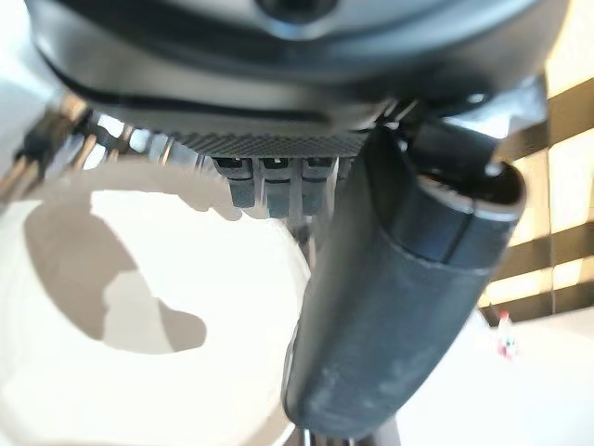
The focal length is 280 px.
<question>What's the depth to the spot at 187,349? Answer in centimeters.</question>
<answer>Close to 20.0 cm.</answer>
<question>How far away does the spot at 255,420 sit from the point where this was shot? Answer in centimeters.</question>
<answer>That's 18.2 cm.</answer>
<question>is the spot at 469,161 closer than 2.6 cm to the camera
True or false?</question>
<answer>False.</answer>
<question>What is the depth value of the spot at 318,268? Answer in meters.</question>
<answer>Roughly 0.071 m.</answer>
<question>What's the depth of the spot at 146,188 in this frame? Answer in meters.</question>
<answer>I'd estimate 0.214 m.</answer>
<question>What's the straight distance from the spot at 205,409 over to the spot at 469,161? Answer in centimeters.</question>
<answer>I'd say 20.1 cm.</answer>
